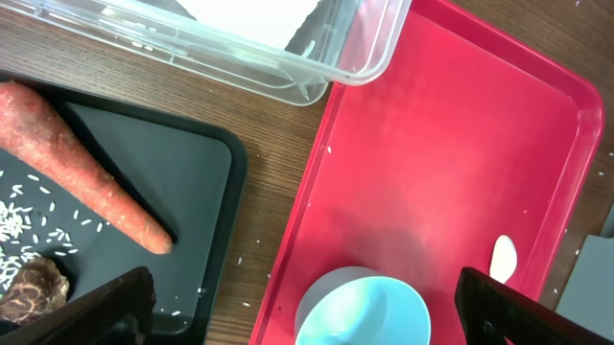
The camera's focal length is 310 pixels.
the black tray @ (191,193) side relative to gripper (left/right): left
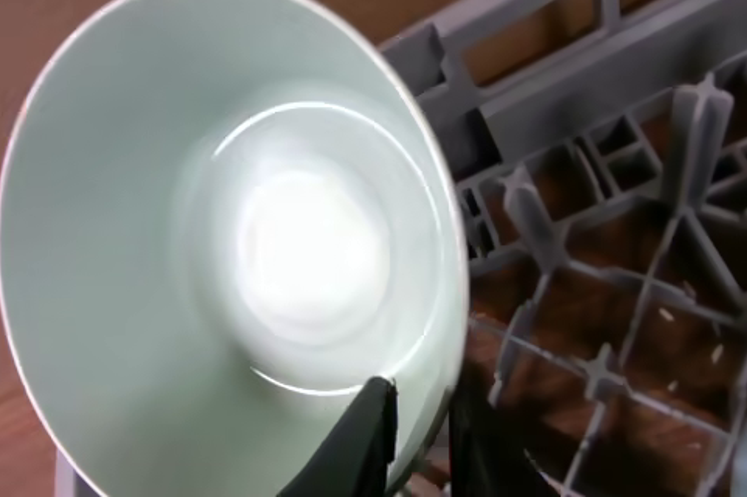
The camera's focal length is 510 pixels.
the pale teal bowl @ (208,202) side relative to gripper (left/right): left
